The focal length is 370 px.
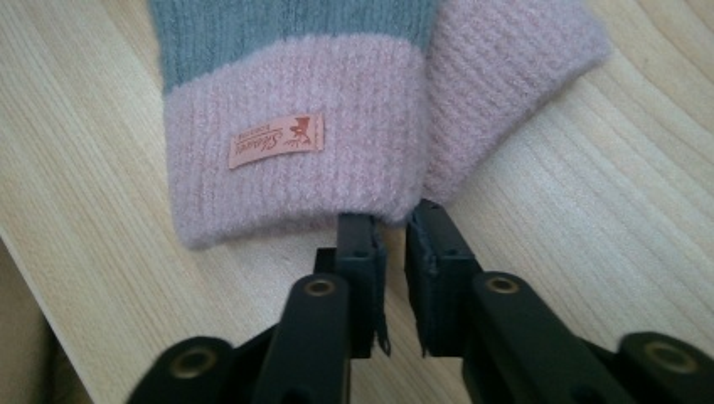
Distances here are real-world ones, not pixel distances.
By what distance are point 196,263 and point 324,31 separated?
0.089 m

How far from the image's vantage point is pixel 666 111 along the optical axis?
0.118 m

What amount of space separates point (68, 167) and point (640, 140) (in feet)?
0.666

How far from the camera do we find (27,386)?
158mm

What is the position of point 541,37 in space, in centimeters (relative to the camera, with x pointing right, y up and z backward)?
(5.5, 4.9, -10.8)

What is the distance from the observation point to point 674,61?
12.0cm

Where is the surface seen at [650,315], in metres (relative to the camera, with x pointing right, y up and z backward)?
(0.091, -0.035, -0.112)

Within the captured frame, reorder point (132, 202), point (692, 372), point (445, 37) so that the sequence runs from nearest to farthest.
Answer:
point (692, 372) < point (445, 37) < point (132, 202)

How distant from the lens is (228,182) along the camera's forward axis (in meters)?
0.112

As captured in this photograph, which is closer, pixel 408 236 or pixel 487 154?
pixel 408 236

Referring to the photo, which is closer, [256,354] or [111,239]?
[256,354]

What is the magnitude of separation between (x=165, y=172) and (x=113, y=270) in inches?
1.57

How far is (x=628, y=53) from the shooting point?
122mm

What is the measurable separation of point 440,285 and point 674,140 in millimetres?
103

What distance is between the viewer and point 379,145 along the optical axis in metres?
0.104

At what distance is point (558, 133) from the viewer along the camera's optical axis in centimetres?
12.1

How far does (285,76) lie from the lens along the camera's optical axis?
0.362ft

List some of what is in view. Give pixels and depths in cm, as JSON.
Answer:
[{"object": "pink cuff", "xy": [303, 152], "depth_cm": 10.5}, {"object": "small orange label", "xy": [277, 142], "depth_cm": 10.7}]
